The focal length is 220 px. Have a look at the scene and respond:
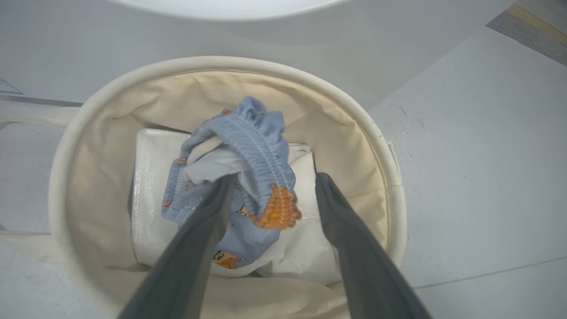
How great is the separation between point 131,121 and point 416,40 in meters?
0.308

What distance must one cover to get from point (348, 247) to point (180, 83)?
227 mm

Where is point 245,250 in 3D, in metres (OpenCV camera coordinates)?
(-0.041, 0.108, 0.239)

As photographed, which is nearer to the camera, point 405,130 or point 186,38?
point 186,38

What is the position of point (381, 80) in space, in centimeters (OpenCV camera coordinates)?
(12.9, -9.5, 28.3)

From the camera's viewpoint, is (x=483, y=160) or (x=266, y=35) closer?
(x=266, y=35)

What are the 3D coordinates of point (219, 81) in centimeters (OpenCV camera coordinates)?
(-7.0, -7.9, 24.1)

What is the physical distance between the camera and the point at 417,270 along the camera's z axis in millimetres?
460

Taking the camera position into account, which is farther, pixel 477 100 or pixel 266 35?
pixel 477 100

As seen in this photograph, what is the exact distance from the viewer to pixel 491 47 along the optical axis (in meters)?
0.845

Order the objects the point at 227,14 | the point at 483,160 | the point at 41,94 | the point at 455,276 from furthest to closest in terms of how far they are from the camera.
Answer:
the point at 483,160
the point at 455,276
the point at 41,94
the point at 227,14

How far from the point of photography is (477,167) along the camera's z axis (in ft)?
2.041

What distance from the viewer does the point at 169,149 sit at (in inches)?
10.85

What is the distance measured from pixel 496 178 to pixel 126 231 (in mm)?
910

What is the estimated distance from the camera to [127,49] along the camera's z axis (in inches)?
9.17

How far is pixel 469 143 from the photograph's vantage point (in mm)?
644

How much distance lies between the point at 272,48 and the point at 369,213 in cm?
21.0

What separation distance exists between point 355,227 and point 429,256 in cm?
55.1

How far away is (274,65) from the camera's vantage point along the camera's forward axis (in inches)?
9.38

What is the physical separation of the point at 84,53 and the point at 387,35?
0.330 metres

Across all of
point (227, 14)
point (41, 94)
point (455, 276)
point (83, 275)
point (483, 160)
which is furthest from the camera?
point (483, 160)

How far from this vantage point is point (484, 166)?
634 mm

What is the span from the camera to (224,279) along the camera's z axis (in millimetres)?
238
